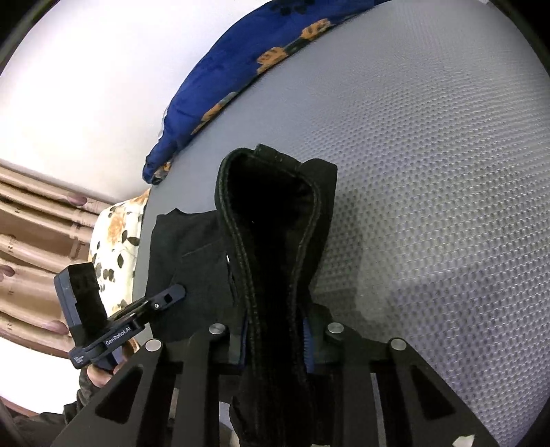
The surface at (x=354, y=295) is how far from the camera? roughly 5.3 inches
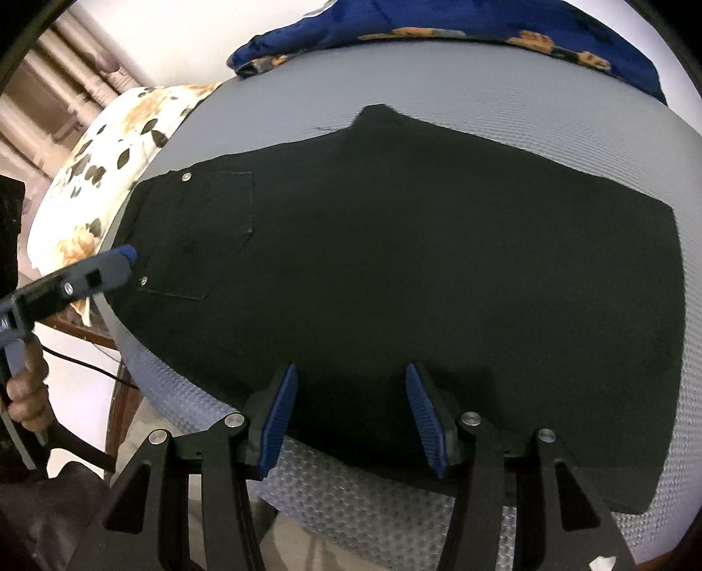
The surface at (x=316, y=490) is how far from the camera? roughly 4.4 inches
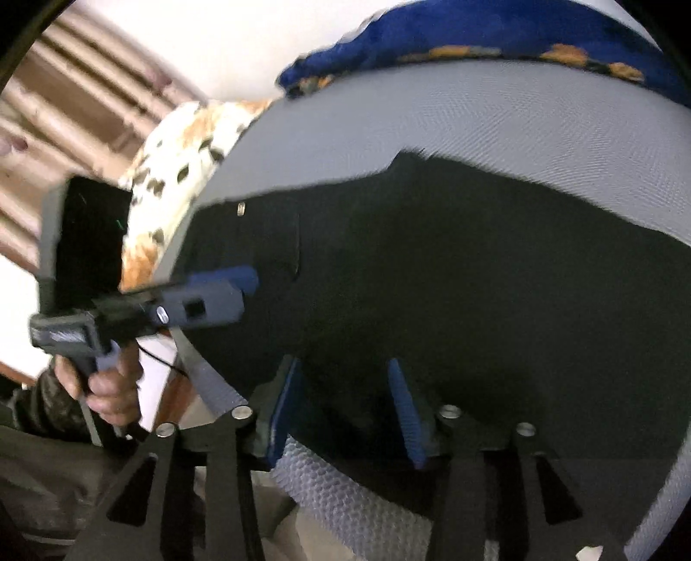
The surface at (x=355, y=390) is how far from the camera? roughly 6.1 inches
